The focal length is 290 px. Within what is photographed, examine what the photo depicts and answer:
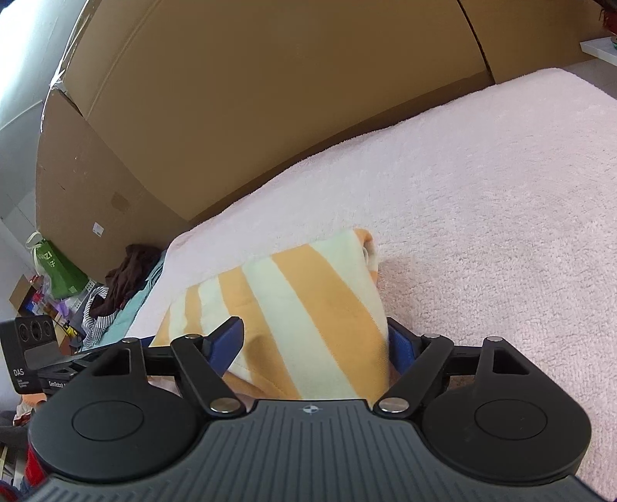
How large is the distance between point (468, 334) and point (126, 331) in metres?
0.666

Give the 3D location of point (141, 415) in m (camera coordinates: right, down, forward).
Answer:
(-0.037, 0.035, 0.047)

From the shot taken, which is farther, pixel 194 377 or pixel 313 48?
pixel 313 48

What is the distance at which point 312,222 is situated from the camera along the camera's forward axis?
30.9 centimetres

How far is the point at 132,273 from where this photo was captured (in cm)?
70.6

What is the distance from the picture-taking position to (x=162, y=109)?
16.27 inches

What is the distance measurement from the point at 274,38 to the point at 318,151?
0.196m

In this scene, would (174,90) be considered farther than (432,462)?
Yes

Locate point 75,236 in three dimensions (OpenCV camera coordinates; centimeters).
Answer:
(-96.1, -6.4, 87.1)

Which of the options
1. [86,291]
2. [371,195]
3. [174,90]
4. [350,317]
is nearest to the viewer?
[350,317]

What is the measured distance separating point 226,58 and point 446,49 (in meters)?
0.306

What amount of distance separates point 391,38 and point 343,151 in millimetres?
176

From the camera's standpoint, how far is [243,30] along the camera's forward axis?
301mm

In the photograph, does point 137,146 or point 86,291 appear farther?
point 86,291

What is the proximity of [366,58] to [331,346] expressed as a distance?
35.9 centimetres

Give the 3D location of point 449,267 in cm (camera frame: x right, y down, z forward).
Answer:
(8.4, 1.0, 16.3)

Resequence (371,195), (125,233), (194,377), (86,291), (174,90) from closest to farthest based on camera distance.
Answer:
(194,377) < (371,195) < (174,90) < (125,233) < (86,291)

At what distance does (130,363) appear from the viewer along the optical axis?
0.222ft

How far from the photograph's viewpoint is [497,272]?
13.8 cm

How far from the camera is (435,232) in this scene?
0.189 metres

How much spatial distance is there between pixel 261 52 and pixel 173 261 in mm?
451

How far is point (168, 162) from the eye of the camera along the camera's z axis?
1.659 ft

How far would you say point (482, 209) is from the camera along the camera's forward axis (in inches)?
6.84
